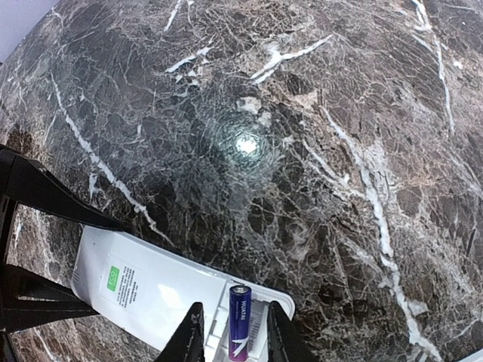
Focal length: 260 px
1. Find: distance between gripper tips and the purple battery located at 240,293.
0.6 inches
